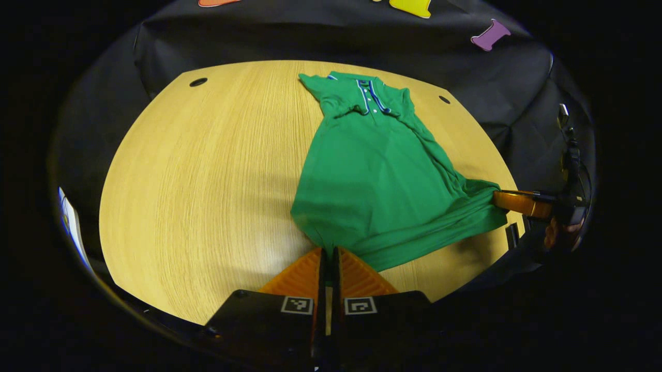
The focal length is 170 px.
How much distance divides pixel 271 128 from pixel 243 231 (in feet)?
0.544

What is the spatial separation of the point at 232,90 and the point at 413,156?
15.34 inches

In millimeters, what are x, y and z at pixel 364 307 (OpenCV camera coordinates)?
(15, 59, 52)

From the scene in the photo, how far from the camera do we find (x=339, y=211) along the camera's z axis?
15.5 cm

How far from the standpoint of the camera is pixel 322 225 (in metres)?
0.147

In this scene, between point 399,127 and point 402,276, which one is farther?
point 399,127

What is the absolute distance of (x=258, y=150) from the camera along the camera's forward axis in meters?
0.202

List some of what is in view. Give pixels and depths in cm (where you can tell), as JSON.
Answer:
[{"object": "green polo shirt", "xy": [379, 171]}, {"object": "wooden table", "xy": [207, 181], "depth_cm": 17.5}]

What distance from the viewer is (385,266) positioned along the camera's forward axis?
135 millimetres

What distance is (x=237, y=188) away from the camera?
178 mm

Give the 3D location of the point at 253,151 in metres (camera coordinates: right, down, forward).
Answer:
(-0.104, -0.055, 0.200)

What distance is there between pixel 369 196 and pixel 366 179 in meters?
0.023

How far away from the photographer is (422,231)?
0.495 ft

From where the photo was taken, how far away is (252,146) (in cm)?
20.3

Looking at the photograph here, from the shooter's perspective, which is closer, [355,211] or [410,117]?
[355,211]

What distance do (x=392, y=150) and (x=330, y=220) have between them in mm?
136

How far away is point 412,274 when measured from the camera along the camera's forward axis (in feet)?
0.483
